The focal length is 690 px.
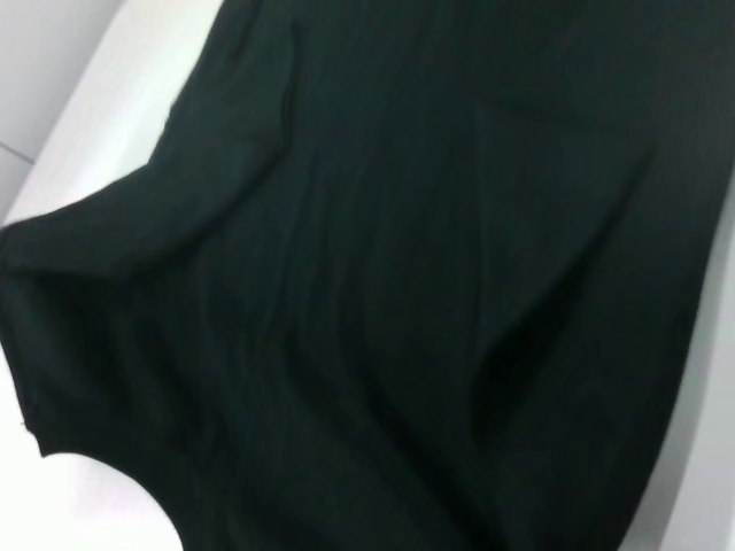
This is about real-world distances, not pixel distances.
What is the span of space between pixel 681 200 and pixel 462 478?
123mm

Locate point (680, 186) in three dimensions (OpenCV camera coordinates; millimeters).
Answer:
(106, -31, 242)

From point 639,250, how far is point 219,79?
14.52 inches

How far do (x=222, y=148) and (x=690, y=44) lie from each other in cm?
30.1

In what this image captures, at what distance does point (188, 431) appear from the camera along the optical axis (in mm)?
365

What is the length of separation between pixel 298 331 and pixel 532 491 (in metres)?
0.150

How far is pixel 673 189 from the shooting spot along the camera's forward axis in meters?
0.243

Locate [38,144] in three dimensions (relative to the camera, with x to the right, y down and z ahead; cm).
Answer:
(-39.9, -15.9, 83.5)

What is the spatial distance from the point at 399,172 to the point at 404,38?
9.1 centimetres

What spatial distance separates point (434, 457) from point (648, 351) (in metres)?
0.085

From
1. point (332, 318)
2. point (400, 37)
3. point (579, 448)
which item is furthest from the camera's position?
point (400, 37)

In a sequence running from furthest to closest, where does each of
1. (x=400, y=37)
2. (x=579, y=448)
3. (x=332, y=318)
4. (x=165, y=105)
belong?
1. (x=165, y=105)
2. (x=400, y=37)
3. (x=332, y=318)
4. (x=579, y=448)

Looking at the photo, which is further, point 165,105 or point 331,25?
point 165,105

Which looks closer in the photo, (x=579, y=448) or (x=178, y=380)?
(x=579, y=448)

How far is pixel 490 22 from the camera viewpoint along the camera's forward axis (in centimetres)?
34.2

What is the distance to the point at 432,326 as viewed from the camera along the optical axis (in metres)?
0.287

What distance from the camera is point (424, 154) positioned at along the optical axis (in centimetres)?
33.4

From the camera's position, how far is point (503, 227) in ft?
0.925

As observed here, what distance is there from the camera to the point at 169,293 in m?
0.440

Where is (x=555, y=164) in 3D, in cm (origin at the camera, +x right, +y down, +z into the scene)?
(7.2, -4.5, 27.8)

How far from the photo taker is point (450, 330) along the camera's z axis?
0.280m

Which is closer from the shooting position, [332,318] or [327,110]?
[332,318]

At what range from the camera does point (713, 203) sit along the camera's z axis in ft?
0.766
